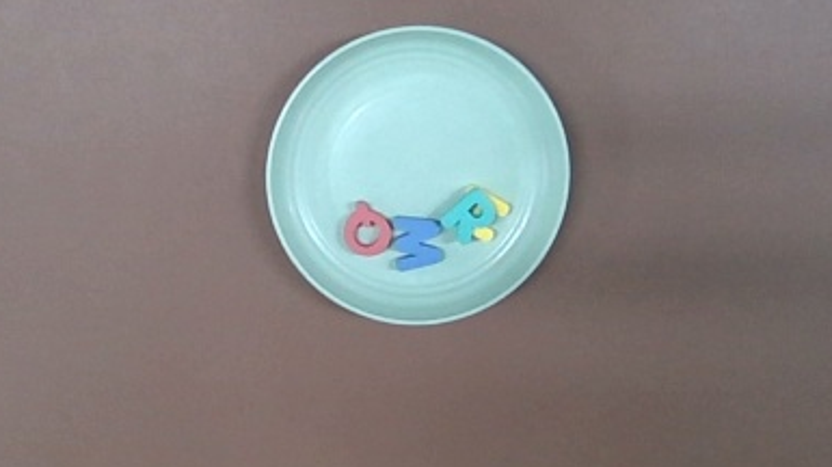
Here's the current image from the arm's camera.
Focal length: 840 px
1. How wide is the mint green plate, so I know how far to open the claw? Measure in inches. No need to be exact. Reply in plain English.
Width-wise, the mint green plate comes in at 8 in.
